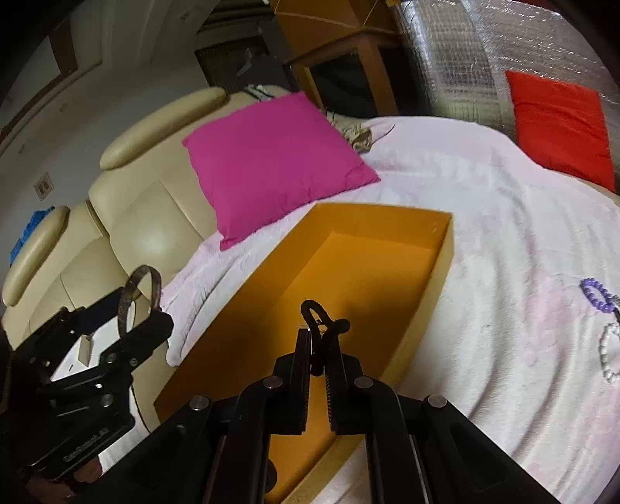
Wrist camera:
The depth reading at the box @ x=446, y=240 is 7.9 inches.
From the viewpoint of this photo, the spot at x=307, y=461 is 6.6 inches away.
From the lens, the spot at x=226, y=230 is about 19.6 inches away.
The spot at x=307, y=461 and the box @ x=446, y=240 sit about 9.6 inches from each other.
